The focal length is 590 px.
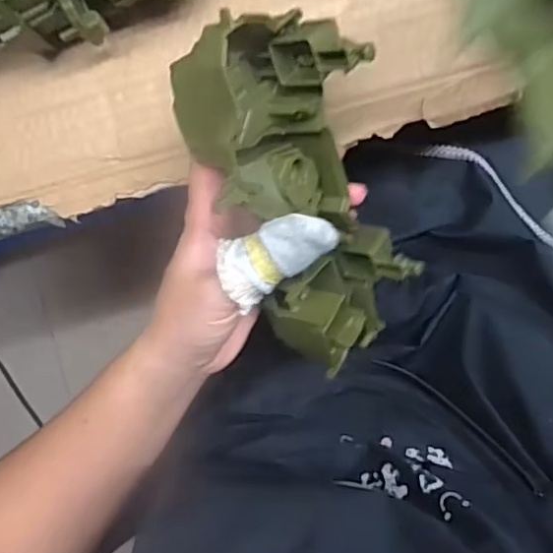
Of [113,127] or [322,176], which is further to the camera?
[113,127]

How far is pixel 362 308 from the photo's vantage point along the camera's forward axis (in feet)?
1.105

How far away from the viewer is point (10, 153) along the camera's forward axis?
350 mm

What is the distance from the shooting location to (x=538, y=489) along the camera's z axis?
16.31 inches

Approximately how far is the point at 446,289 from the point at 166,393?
24.0 centimetres

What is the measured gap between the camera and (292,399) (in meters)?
0.410

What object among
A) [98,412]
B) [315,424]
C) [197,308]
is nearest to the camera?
[197,308]

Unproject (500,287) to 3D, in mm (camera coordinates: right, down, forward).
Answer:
(166, 8, 433)

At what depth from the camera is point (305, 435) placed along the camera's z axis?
391mm

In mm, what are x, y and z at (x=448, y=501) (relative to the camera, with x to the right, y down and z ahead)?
(93, 121, 316)

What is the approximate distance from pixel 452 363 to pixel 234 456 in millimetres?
177

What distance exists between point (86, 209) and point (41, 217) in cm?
3.0

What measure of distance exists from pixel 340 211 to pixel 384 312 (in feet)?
0.548

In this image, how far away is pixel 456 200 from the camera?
16.99 inches

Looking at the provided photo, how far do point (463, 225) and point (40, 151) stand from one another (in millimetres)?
286

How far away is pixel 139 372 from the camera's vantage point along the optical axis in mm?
297

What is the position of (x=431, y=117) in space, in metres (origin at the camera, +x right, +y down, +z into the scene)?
(0.083, -0.085, 0.315)

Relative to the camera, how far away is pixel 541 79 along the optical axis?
236 millimetres

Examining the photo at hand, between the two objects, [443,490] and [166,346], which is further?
[443,490]

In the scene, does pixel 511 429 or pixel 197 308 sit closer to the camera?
pixel 197 308

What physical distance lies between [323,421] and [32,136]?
0.255 metres

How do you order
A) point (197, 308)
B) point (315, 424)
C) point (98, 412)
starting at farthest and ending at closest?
point (315, 424)
point (98, 412)
point (197, 308)

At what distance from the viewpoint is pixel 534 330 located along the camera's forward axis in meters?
0.427
